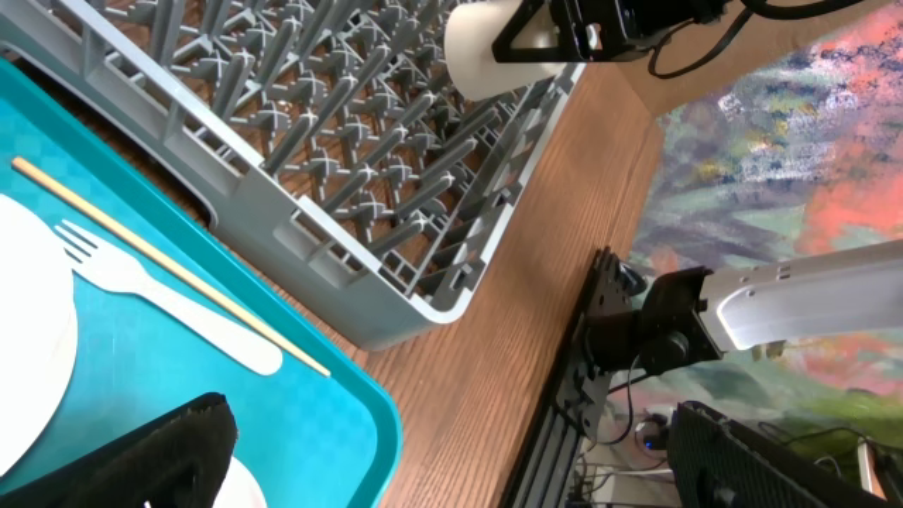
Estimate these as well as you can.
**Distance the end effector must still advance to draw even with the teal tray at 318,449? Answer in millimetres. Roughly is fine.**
Roughly 168 millimeters.

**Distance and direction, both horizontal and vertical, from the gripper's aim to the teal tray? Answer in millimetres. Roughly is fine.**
Slide 99 millimeters left and 204 millimeters down.

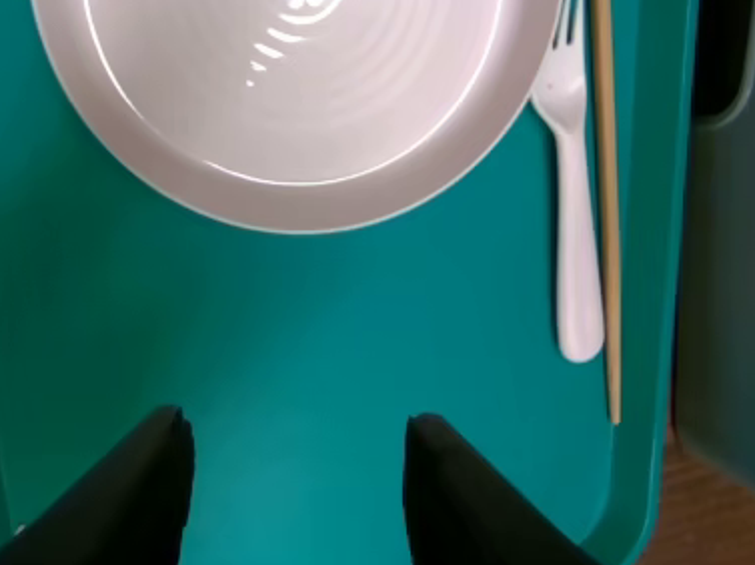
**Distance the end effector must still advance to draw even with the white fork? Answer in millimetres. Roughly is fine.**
Roughly 182 millimeters.

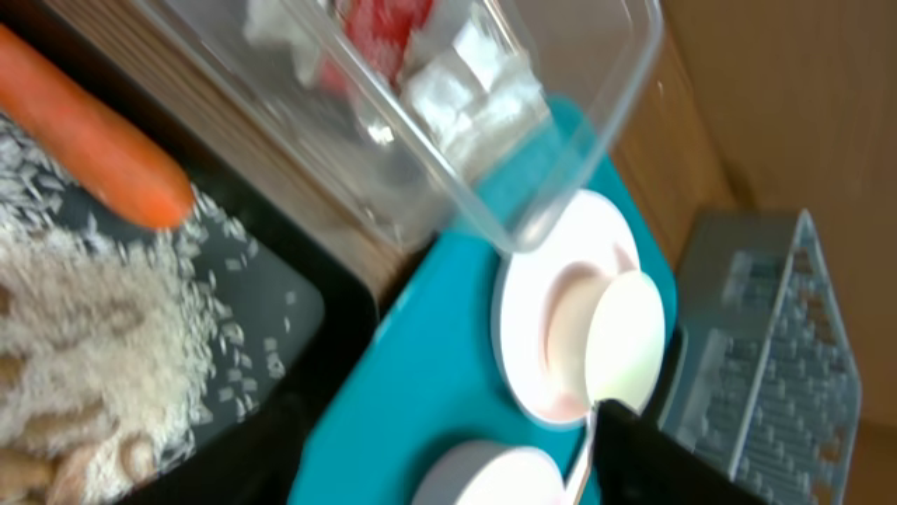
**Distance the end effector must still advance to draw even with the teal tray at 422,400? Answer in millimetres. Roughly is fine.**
Roughly 152 millimeters.

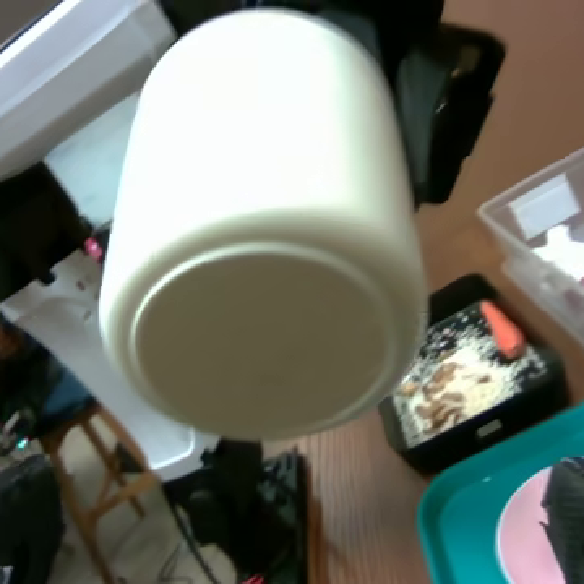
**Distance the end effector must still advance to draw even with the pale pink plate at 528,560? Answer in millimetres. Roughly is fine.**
Roughly 194 millimeters.

